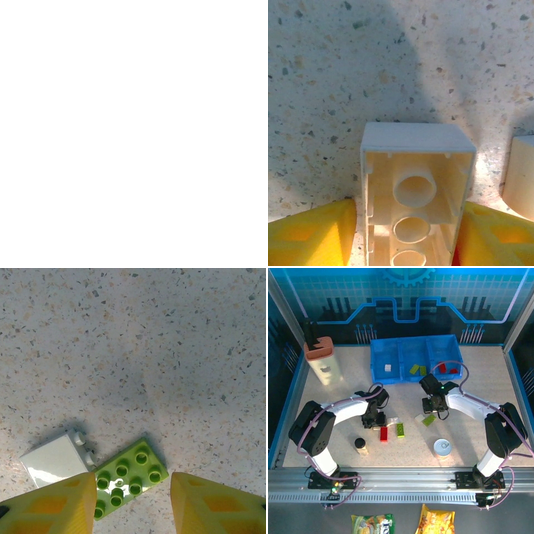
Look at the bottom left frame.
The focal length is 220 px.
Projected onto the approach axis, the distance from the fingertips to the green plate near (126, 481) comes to 4.3 centimetres.
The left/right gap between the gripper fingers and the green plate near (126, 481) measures 0.4 centimetres left.
